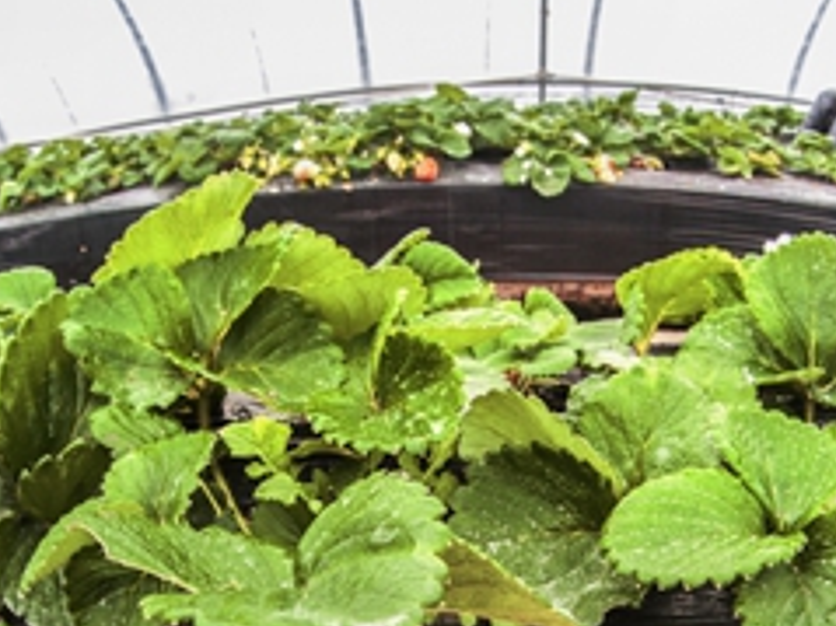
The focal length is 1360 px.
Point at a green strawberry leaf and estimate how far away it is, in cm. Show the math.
Pixel: (330, 578)
Edges: (152, 613), (445, 536)
Apparent size = √((445 - 152)² + (613 - 536)²) = 303 px
True size ≈ 6.2 cm
Depth = focal length · true size / apparent size = 1360 · 6.2 / 303 = 27.8 cm
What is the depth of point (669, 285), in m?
0.431
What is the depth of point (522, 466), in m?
0.341
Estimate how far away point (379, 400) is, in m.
0.343
